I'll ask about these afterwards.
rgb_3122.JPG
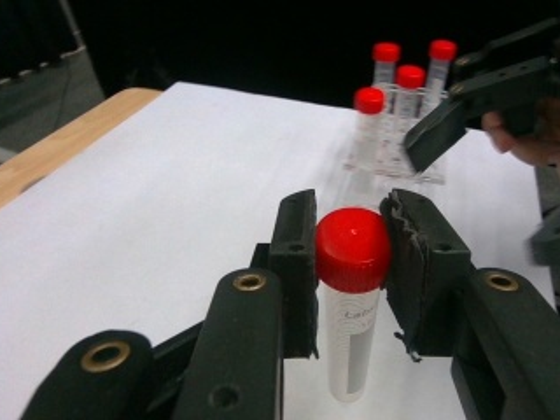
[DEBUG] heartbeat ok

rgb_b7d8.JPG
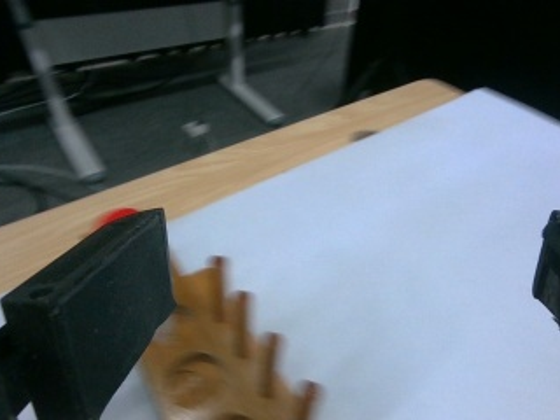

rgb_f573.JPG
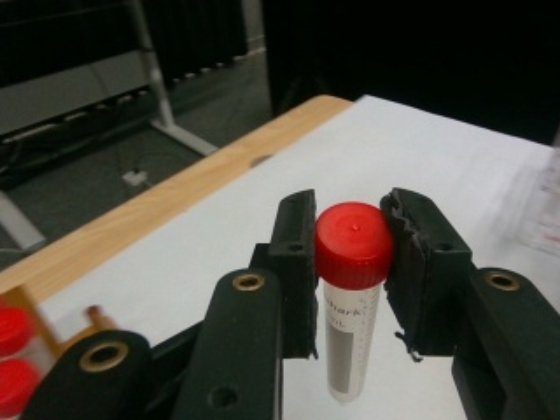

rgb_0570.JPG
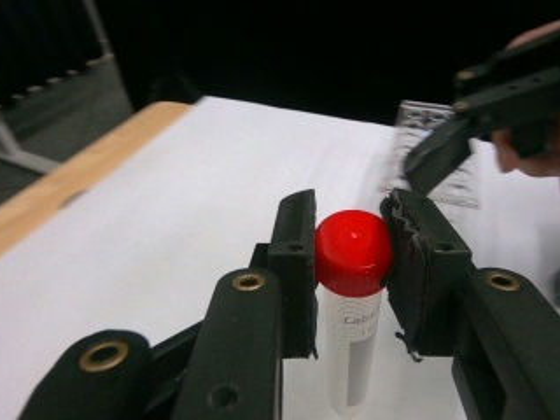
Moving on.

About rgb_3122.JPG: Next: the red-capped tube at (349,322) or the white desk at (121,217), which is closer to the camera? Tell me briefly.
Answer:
The red-capped tube, I think.
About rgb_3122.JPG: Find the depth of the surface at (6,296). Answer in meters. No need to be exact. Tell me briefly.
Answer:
0.31 m from the camera.
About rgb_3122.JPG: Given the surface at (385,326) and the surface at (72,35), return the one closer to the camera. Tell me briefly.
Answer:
The closer one is the surface at (385,326).
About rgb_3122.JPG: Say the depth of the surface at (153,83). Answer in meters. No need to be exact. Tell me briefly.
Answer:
I'd say 1.47 m.
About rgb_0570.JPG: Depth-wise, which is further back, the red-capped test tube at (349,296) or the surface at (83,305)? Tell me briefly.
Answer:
The surface at (83,305) is further.
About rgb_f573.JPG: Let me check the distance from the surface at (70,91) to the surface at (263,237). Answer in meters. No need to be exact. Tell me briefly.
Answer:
Just about 1.50 m.
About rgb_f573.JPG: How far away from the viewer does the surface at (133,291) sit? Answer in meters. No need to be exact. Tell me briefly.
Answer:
Its depth is about 0.37 m.
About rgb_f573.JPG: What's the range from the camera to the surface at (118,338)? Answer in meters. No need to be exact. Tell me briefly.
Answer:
Maybe 0.06 m.
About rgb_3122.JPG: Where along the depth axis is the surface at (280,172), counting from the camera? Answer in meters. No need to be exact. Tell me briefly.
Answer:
0.42 m.
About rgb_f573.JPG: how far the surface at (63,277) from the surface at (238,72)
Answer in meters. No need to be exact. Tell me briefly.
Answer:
~2.28 m
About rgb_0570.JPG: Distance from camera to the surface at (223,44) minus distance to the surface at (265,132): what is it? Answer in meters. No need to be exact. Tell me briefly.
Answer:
That's about 0.72 m.
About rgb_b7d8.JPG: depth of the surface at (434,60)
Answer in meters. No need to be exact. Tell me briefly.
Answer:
1.29 m.
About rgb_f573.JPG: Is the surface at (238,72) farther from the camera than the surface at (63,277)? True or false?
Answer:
True
